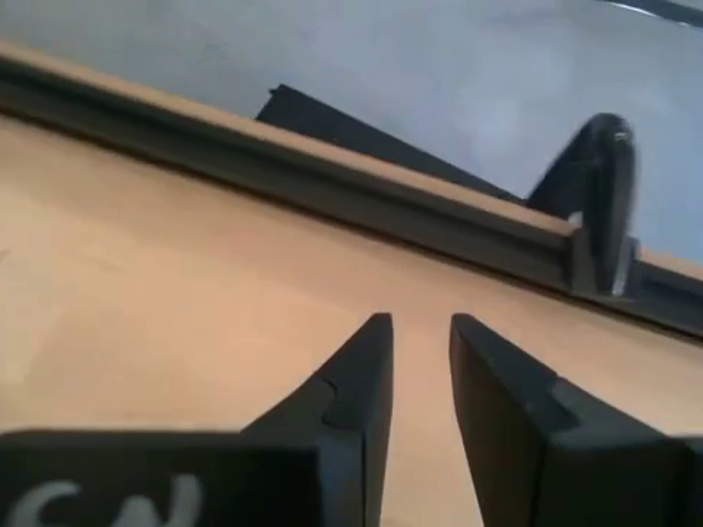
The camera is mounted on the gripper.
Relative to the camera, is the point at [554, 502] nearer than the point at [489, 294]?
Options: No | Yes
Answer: Yes
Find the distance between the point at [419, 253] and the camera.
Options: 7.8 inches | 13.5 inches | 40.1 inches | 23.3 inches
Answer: 7.8 inches
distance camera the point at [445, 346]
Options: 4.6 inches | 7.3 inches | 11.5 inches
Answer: 7.3 inches
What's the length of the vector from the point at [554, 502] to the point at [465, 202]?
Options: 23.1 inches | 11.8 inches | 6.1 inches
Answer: 6.1 inches
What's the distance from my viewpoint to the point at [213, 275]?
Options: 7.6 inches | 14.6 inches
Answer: 7.6 inches
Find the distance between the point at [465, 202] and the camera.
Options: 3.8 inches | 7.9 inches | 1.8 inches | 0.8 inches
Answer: 7.9 inches
